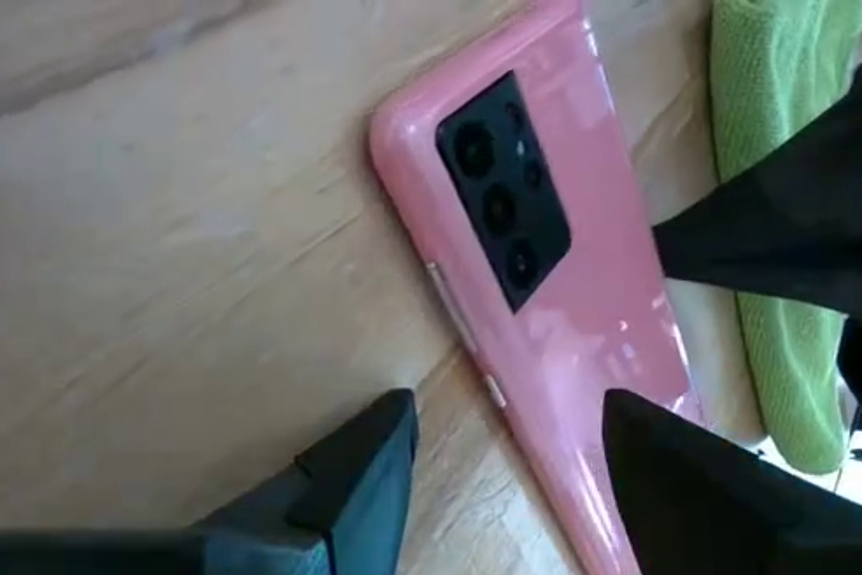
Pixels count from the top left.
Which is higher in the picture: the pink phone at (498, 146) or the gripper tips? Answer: the pink phone at (498, 146)
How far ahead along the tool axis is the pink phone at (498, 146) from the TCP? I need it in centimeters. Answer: 1.7
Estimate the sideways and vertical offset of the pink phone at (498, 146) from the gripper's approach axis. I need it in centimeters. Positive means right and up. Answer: (-0.3, 5.0)
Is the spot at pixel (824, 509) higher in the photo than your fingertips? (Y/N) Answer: N
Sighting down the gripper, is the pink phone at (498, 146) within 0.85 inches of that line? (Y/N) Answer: N
